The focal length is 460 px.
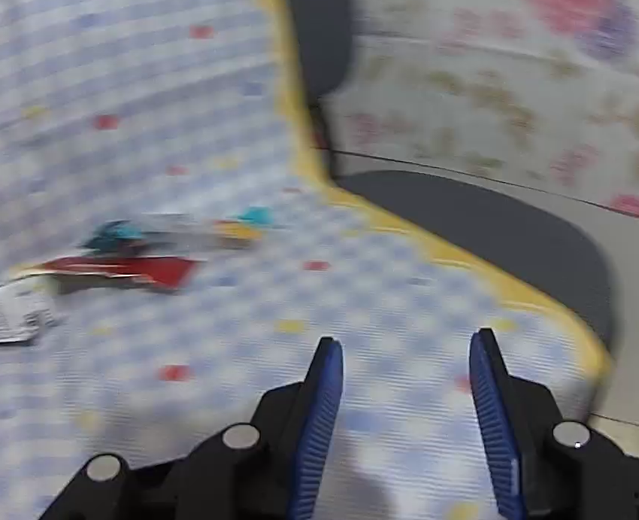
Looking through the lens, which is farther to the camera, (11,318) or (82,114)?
(82,114)

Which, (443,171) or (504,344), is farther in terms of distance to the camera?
(443,171)

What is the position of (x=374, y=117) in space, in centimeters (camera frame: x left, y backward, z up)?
(-7.8, -66.6, 21.2)

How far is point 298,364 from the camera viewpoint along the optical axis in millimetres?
273

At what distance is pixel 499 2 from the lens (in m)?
0.482

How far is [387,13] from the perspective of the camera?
572 millimetres

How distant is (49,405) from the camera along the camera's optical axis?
0.803ft

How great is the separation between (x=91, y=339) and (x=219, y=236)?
169mm

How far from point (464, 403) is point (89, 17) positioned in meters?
0.436

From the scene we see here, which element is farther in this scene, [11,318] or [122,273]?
[122,273]

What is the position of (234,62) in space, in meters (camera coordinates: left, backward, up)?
(0.094, -0.442, 0.200)

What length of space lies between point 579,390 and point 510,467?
0.740 feet

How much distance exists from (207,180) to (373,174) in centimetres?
18.5

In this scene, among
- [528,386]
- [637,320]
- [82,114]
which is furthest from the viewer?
[637,320]

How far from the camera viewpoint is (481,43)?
522mm

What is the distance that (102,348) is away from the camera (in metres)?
0.283

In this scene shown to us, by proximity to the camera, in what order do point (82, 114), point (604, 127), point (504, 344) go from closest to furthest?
point (504, 344), point (82, 114), point (604, 127)

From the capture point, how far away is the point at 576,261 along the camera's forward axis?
13.26 inches

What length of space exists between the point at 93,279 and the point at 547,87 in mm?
550

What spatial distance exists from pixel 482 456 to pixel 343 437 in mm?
73

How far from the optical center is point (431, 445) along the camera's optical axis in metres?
0.218

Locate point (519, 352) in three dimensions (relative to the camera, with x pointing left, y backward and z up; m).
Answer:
(-0.122, -0.263, -0.059)

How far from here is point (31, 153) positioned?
1.168 ft
